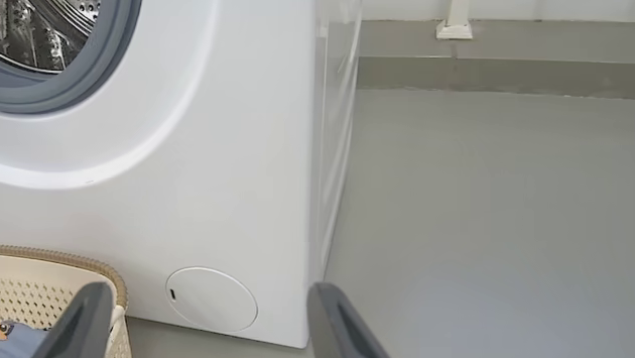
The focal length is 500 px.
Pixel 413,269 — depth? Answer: Around 68.5 centimetres.
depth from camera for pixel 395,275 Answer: Roughly 67.6 centimetres.
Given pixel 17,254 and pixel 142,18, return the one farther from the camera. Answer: Probably pixel 17,254.
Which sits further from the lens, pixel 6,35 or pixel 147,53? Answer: That would be pixel 6,35.
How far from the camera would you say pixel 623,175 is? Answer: 87.0 centimetres from the camera.
